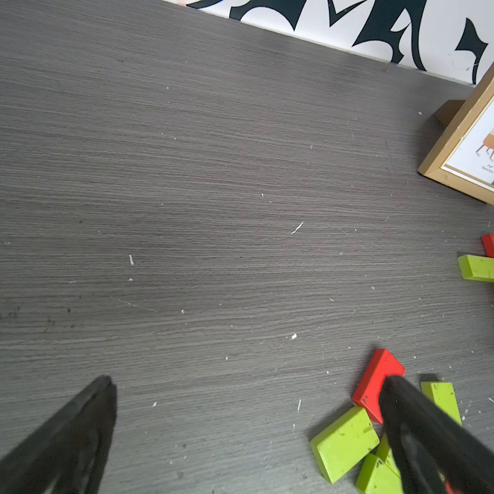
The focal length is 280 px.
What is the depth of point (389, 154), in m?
0.431
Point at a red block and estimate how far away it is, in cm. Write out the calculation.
Location: (383, 366)
Edges: (366, 411), (391, 354)
Apparent span = √((391 − 366)² + (411 − 354)²) = 62 px
Real span ≈ 6.0 cm
Distance = focal length × real span ÷ apparent span = 280 × 6.0 ÷ 62 = 27.1 cm
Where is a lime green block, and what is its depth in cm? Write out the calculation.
Location: (347, 439)
Edges: (318, 464), (371, 423)
Apparent span = √((371 − 318)² + (464 − 423)²) = 67 px
Real span ≈ 6.2 cm
Distance = focal length × real span ÷ apparent span = 280 × 6.2 ÷ 67 = 25.9 cm
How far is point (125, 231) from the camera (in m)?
0.273
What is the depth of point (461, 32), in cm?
53.5
